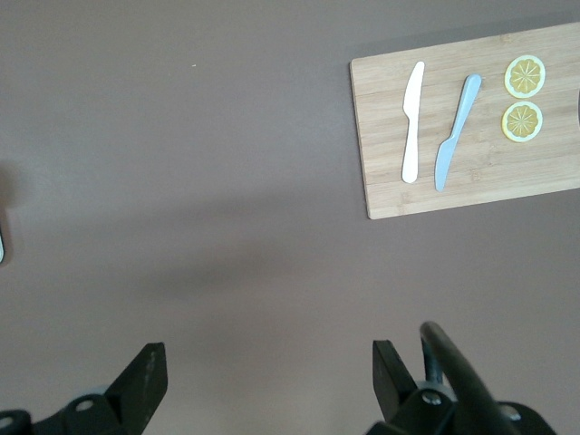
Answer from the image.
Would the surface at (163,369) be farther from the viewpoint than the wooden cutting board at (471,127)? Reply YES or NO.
NO.

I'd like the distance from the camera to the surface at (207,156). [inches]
21.2 in.

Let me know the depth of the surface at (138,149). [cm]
53.7 cm.

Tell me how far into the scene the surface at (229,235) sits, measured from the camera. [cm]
55.8 cm.

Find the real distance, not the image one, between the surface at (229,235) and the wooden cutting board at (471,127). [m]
0.401 m.

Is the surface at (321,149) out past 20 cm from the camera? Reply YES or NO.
YES.

